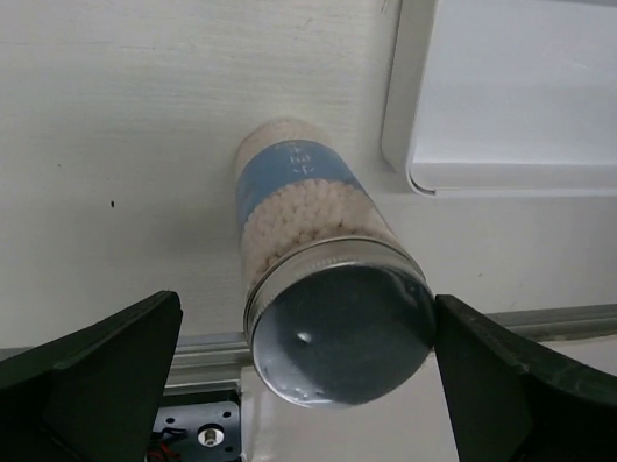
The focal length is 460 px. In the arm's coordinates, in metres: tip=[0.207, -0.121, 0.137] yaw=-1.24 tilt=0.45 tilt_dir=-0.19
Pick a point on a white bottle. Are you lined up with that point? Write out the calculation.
White bottle: pixel (328, 306)
Spot straight below the gripper: (303, 303)
Offset right in the image ~ 0.004 m
Offset up in the image ~ 0.012 m
Image right, in the arm's axes = (cos(yaw), sin(yaw)) = (cos(-1.24), sin(-1.24)) = (0.325, -0.946)
Image up, in the arm's axes = (-sin(yaw), cos(yaw)) = (0.946, 0.325)
Move = offset right * image right + offset up * image up = 0.004 * (0.325, -0.946) + 0.012 * (0.946, 0.325) = (0.013, 0.000) m
New position = tip + move = (0.207, -0.121) + (0.013, 0.000) = (0.220, -0.121) m
Distance to move = sqrt(0.013**2 + 0.000**2) = 0.013 m
Lined up (within 0.02 m)? 0.013 < 0.02, so yes
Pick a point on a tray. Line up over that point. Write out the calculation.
Tray: pixel (538, 97)
Spot straight below the gripper: (303, 303)
Offset right in the image ~ 0.163 m
Offset up in the image ~ 0.038 m
Image right, in the arm's axes = (cos(yaw), sin(yaw)) = (cos(-1.24), sin(-1.24)) = (0.325, -0.946)
Image up, in the arm's axes = (-sin(yaw), cos(yaw)) = (0.946, 0.325)
Move = offset right * image right + offset up * image up = 0.163 * (0.325, -0.946) + 0.038 * (0.946, 0.325) = (0.089, -0.142) m
New position = tip + move = (0.207, -0.121) + (0.089, -0.142) = (0.296, -0.263) m
Distance to move = sqrt(0.089**2 + (-0.142)**2) = 0.168 m
Already lined up (within 0.02 m)? 0.168 >= 0.02, so no
